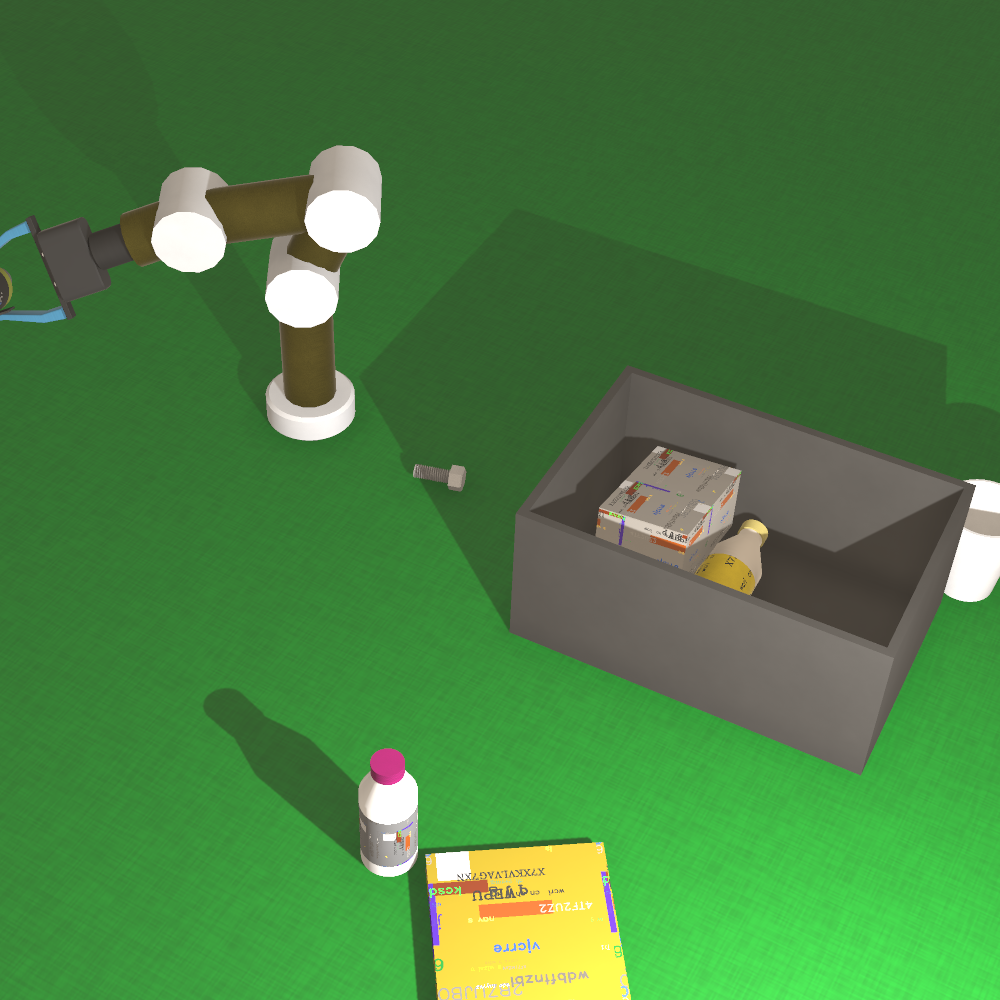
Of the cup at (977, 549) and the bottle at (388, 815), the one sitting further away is the cup.
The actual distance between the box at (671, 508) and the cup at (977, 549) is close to 1.1 ft.
